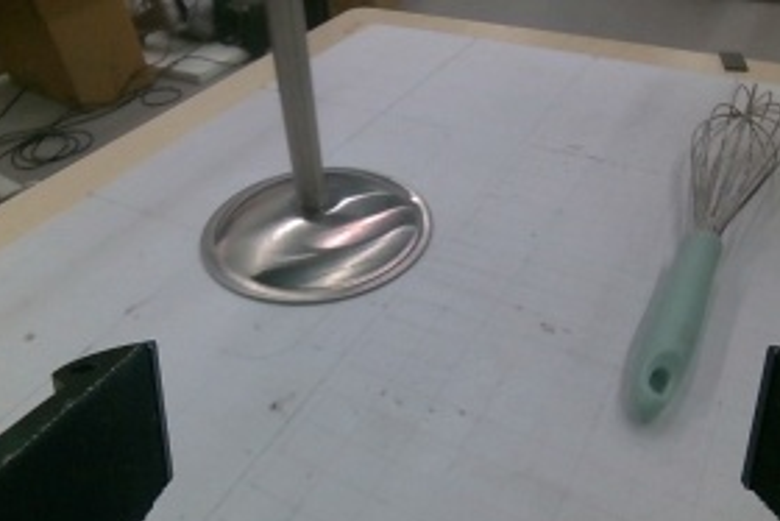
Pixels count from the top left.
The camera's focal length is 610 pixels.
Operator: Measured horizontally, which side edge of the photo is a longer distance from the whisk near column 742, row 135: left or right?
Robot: Left
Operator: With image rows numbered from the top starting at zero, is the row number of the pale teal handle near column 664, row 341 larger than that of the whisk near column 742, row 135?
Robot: Yes
